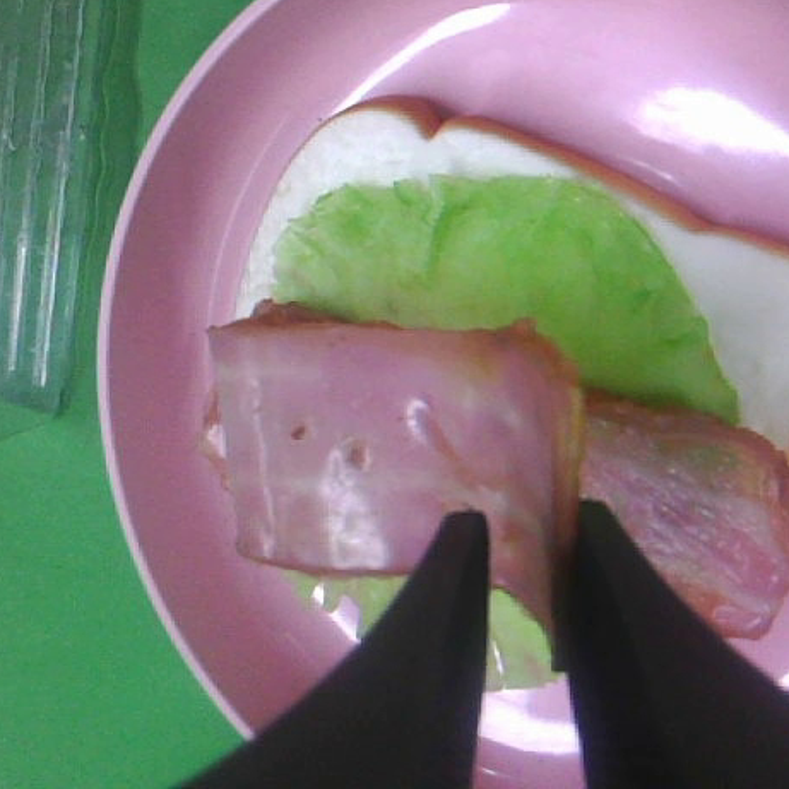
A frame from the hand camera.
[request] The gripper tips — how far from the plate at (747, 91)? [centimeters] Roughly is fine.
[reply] 11 cm
